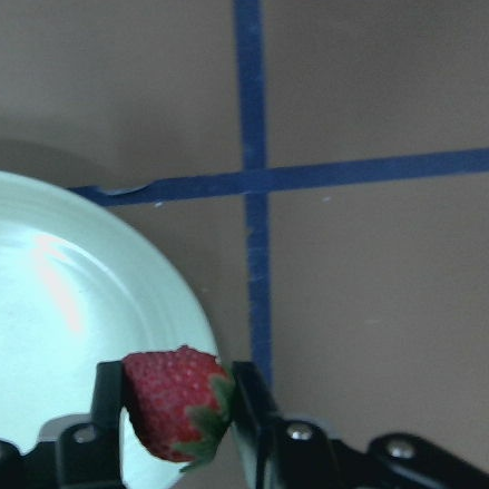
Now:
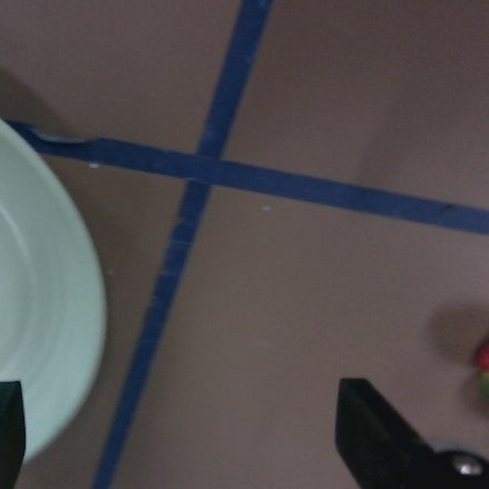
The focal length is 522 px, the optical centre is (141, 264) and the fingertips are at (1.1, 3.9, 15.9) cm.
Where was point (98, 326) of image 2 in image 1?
[209, 340]
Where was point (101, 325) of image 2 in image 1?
[211, 338]
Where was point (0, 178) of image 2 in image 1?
[87, 236]
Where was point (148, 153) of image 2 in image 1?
[201, 181]
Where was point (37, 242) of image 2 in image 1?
[134, 280]
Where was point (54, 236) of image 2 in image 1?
[144, 273]
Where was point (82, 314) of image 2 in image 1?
[194, 332]
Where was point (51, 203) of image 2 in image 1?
[134, 246]
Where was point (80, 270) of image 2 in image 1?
[176, 295]
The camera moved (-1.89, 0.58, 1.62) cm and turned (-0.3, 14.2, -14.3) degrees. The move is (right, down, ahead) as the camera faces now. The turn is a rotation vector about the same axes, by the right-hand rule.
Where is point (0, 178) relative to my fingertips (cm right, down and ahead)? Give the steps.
Match in image 1: (87, 236)
Lens distortion: small
Corrected for the turn = (87, 236) rotated by (0.3, -14.2, 14.3) degrees = (-39, 202)
Disparity in x = -39 − 0 = -39 px
Pixels from centre = -39 − 141 = -180 px
Depth = (focal length × move right − pixels from centre × move ahead) ÷ disparity = (522 × (-1.89) − (-180) × 1.62) ÷ (-39) = (-986.58 − (-291.6)) ÷ (-39) = -694.98 ÷ (-39) = 17.8 cm
Right of the camera = (x − centre x) × depth ÷ focal length = (0 − 141) × 17.8 ÷ 522 = -4.8 cm
Down from the camera = (y − centre y) × depth ÷ focal length = (178 − 264) × 17.8 ÷ 522 = -2.9 cm
From the fingertips = (right, down, depth) − fingertips = (-4.8, -2.9, 17.8) − (1.1, 3.9, 15.9) = (-5.9, -6.8, 1.9) cm
Between the fingers? no
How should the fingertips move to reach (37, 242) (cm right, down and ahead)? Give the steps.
Match in image 1: (134, 280)
Lens distortion: small
Corrected for the turn = (134, 280) rotated by (0.3, -14.2, 14.3) degrees = (-1, 259)
Disparity in x = -1 − 37 = -38 px
Pixels from centre = -1 − 141 = -142 px
Depth = (focal length × move right − pixels from centre × move ahead) ÷ disparity = (522 × (-1.89) − (-142) × 1.62) ÷ (-38) = (-986.58 − (-230.04)) ÷ (-38) = -756.54 ÷ (-38) = 19.9 cm
Right of the camera = (x − centre x) × depth ÷ focal length = (37 − 141) × 19.9 ÷ 522 = -4.0 cm
Down from the camera = (y − centre y) × depth ÷ focal length = (242 − 264) × 19.9 ÷ 522 = -0.8 cm
From the fingertips = (right, down, depth) − fingertips = (-4.0, -0.8, 19.9) − (1.1, 3.9, 15.9) = (-5.1, -4.7, 4.0) cm
Between the fingers? no
